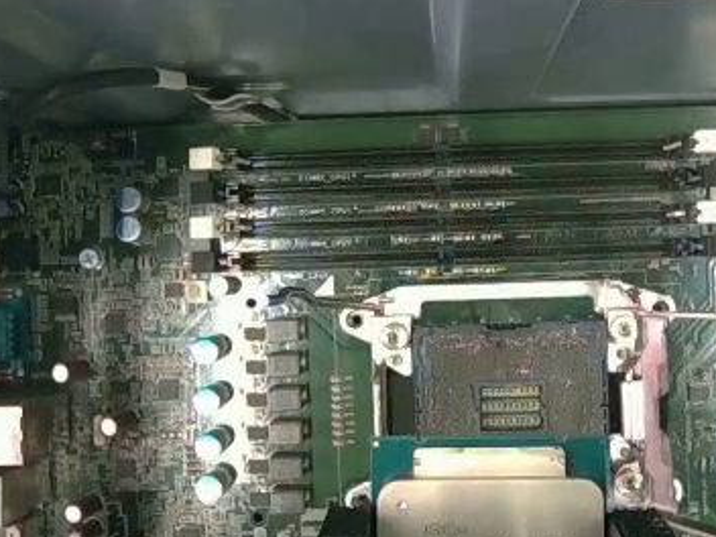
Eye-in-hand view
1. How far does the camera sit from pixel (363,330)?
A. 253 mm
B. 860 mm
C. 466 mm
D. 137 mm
A.
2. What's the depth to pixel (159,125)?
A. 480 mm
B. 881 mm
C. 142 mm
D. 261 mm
D.
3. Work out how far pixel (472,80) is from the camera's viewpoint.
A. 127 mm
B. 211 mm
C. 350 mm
B.
